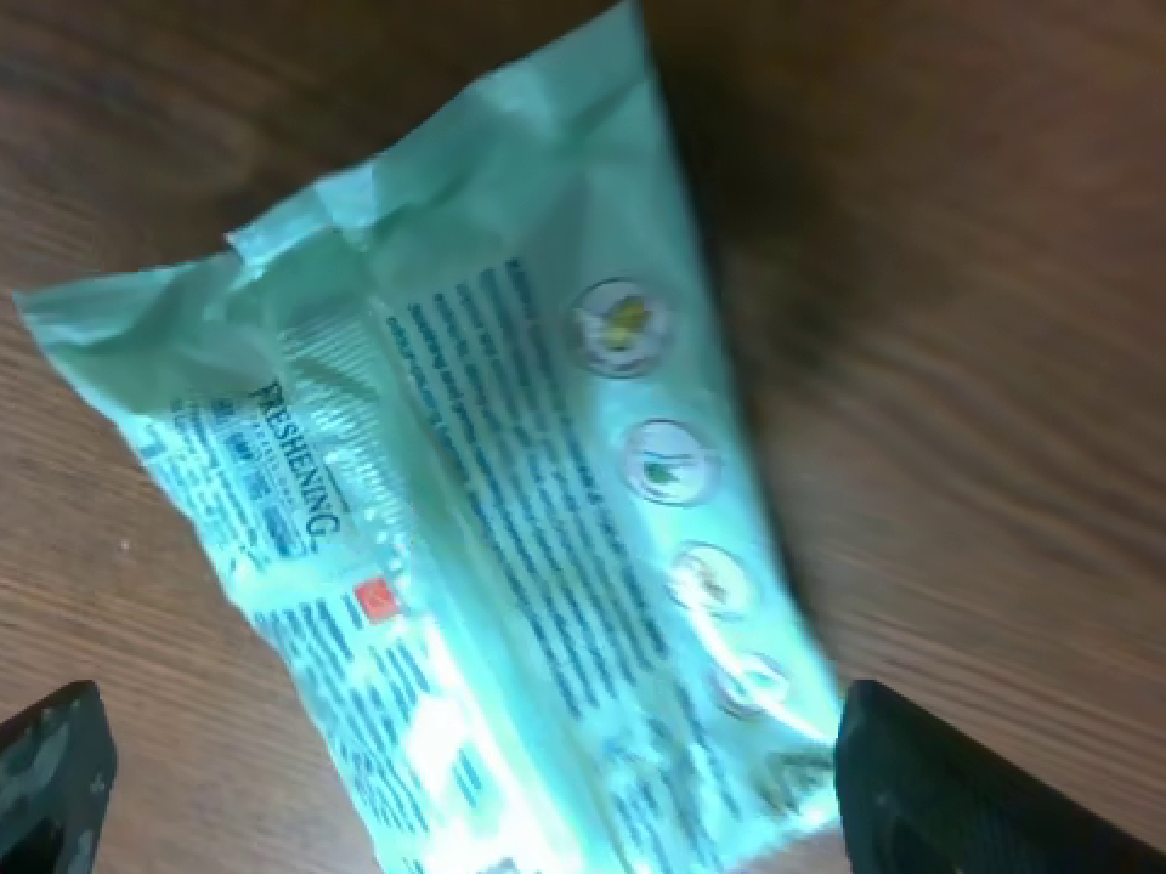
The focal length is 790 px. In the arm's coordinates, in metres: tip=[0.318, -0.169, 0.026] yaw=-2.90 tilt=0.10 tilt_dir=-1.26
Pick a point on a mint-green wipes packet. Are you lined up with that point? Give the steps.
Mint-green wipes packet: at (416, 392)
Going straight down, the gripper lands at: (480, 678)
Gap right in the image: about -0.007 m
Gap up in the image: about 0.038 m
Image right, in the arm's axes = (cos(yaw), sin(yaw)) = (cos(-2.90), sin(-2.90)) = (-0.971, -0.239)
Image up, in the arm's axes = (-sin(yaw), cos(yaw)) = (0.239, -0.971)
Move = gap right * image right + gap up * image up = -0.007 * (-0.971, -0.239) + 0.038 * (0.239, -0.971) = (0.016, -0.035) m
Target = tip + move = (0.318, -0.169) + (0.016, -0.035) = (0.334, -0.204) m
Distance to move = sqrt(0.016^2 + (-0.035)^2) = 0.038 m
Lined up (within 0.02 m)? 0.038 >= 0.02, so no
